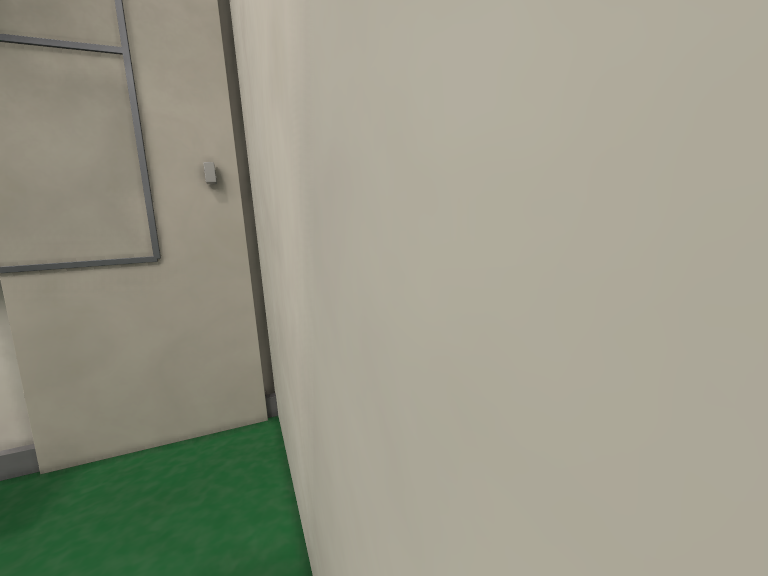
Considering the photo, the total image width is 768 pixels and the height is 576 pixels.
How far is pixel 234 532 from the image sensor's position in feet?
3.315

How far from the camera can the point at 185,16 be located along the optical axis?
1.420 meters

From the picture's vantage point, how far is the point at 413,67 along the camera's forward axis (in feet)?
0.435

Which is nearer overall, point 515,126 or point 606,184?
point 606,184

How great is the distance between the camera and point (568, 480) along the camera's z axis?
0.281 ft

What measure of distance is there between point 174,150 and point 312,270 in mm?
1428

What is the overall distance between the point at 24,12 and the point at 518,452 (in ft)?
6.617

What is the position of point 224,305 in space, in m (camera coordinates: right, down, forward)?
(-0.709, 0.078, 1.563)

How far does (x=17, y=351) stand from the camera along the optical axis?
1.314 metres

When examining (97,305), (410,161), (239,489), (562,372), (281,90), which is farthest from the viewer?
(97,305)

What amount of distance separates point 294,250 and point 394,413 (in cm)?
35.5

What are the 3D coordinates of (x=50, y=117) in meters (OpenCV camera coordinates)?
(-1.227, -0.627, 1.293)

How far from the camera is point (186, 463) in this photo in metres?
1.372

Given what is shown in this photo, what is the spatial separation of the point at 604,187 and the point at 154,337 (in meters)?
1.742

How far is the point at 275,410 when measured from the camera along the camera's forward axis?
5.607 ft

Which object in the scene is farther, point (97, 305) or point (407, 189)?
point (97, 305)

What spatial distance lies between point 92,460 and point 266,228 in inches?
50.97

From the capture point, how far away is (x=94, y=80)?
1.331 metres

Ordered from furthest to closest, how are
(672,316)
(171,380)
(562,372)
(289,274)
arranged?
1. (171,380)
2. (289,274)
3. (562,372)
4. (672,316)

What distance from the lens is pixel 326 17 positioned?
0.751 feet

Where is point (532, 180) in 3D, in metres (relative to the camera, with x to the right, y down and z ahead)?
(0.036, -0.026, 0.086)

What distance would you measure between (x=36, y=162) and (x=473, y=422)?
5.982 feet

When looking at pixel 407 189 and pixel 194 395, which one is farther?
pixel 194 395
